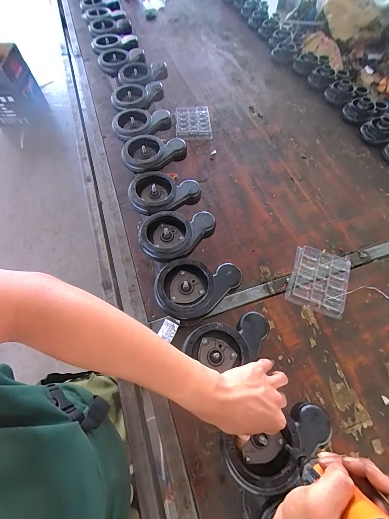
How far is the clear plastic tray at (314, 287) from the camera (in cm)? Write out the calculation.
Edges: (330, 253), (314, 311)
Real size ≈ 16.3 cm
Size in the image = √((330 - 314)² + (311 - 253)²) = 60 px
Focal length ≈ 240 px
Depth = focal length × real size / size in the image = 240 × 16.3 / 60 = 65.2 cm
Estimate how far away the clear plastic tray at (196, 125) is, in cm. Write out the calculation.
Edges: (175, 123), (210, 123)
Real size ≈ 14.0 cm
Size in the image = 210 - 175 = 35 px
Depth = focal length × real size / size in the image = 240 × 14.0 / 35 = 96.0 cm
